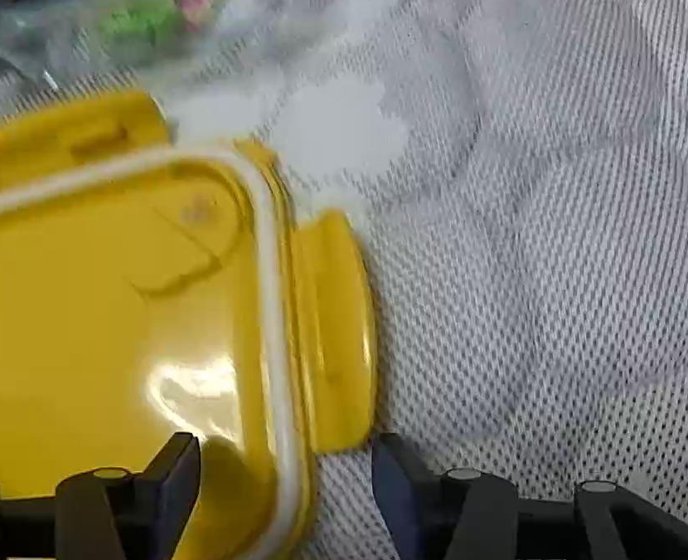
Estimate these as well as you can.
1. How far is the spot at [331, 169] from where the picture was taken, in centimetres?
19.6 cm
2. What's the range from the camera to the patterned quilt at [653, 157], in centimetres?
18.1 cm
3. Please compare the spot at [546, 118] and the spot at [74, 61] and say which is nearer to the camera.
the spot at [546, 118]
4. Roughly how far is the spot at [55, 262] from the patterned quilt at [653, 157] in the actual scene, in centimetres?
20.7 cm
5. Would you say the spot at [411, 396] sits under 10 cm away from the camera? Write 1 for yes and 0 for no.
0
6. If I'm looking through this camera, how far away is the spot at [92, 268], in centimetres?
19.9 cm
